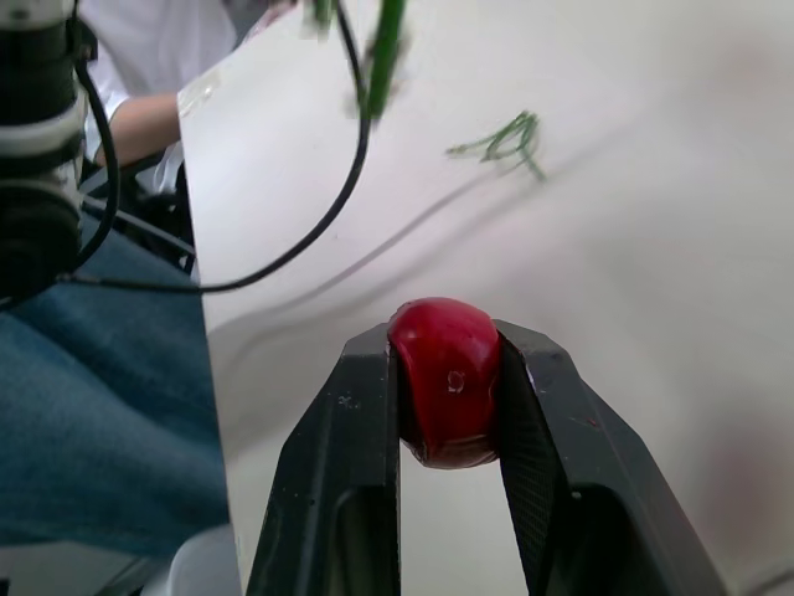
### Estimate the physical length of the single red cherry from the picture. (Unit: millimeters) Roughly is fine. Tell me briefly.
Taking its longest dimension, the single red cherry measures about 29 mm.

